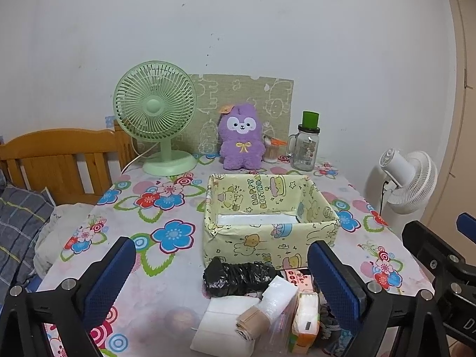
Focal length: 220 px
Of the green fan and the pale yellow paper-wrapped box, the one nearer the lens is the pale yellow paper-wrapped box.
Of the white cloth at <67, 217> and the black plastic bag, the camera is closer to the black plastic bag.
